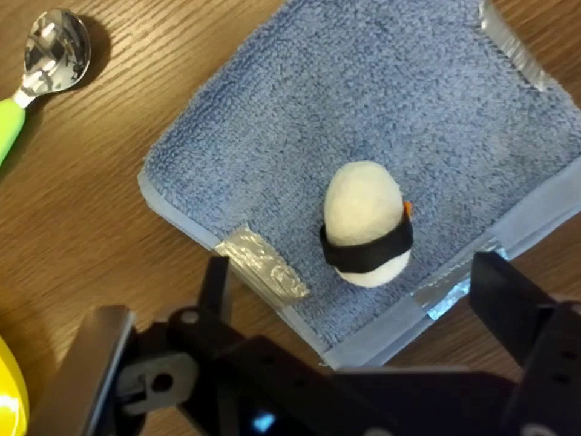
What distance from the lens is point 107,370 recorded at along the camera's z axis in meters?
0.09

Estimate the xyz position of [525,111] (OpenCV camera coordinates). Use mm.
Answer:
(109, -50, 210)

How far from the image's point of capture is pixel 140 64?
22.2 cm

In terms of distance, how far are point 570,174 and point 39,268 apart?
0.953 feet

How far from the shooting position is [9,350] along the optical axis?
0.26 metres

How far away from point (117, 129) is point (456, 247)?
18.8 centimetres

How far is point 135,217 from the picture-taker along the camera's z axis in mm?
247

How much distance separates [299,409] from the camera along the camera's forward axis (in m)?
0.08

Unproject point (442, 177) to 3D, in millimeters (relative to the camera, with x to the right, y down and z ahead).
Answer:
(74, -20, 219)

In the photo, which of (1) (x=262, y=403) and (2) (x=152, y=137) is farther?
(2) (x=152, y=137)

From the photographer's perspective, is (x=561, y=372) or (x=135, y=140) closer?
(x=561, y=372)

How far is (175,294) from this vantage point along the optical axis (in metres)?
0.26

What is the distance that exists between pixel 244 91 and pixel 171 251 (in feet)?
0.34

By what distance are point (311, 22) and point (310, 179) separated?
7.1 centimetres

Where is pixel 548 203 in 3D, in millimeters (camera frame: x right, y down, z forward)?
(129, -7, 226)

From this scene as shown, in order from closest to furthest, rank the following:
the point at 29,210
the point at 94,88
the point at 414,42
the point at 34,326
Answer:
the point at 414,42, the point at 94,88, the point at 29,210, the point at 34,326

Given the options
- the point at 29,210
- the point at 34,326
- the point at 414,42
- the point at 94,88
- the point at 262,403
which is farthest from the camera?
the point at 34,326

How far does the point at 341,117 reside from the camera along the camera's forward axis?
8.19 inches

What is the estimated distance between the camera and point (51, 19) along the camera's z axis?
199 mm

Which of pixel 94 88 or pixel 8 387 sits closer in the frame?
pixel 94 88

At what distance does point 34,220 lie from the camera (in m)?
0.25

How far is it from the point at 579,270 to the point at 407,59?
0.16 metres

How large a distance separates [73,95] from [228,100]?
0.280ft
